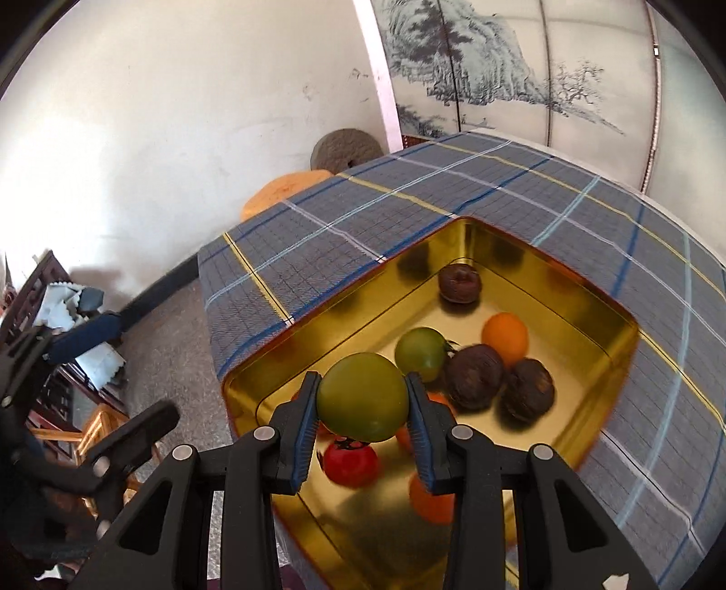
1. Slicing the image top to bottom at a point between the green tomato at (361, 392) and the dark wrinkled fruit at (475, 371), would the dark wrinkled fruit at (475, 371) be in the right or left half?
Right.
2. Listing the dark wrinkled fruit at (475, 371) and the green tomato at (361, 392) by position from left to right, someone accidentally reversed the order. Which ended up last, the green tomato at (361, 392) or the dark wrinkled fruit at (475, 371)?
The green tomato.
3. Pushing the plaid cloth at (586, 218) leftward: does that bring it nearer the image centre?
Yes.
